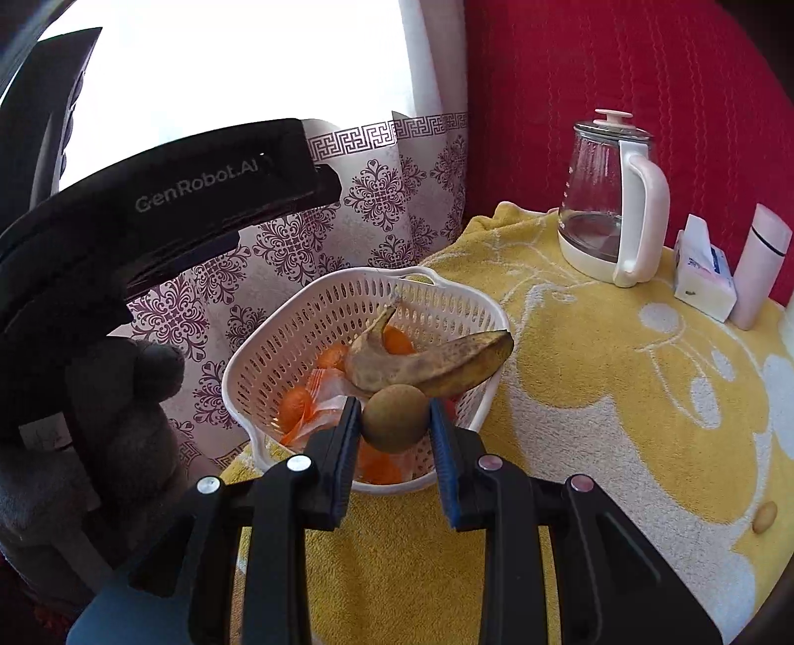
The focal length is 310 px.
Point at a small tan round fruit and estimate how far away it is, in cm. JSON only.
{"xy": [395, 417], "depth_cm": 10.7}
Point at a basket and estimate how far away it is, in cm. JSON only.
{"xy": [332, 310], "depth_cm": 26.2}
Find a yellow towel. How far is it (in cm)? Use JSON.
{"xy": [627, 388], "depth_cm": 19.7}
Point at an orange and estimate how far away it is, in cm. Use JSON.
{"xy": [332, 356], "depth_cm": 22.8}
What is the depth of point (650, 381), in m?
0.192
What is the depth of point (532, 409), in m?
0.207
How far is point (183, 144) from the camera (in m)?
0.041
